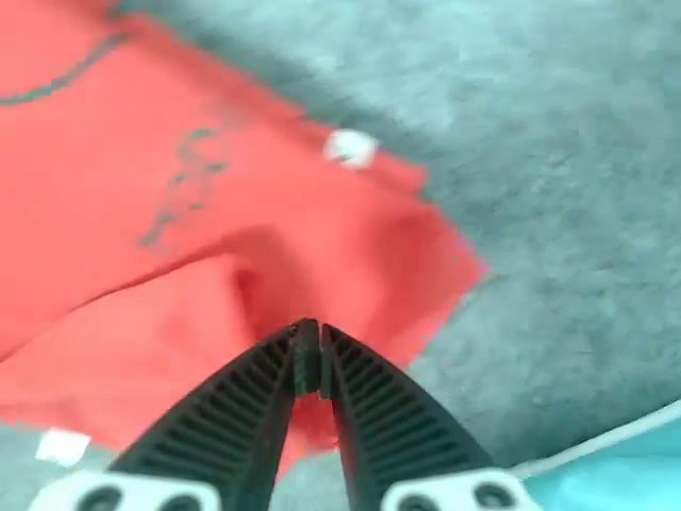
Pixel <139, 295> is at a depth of 0.16 meters.
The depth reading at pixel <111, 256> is 0.16 meters.
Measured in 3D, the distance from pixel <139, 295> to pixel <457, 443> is 0.12 meters.
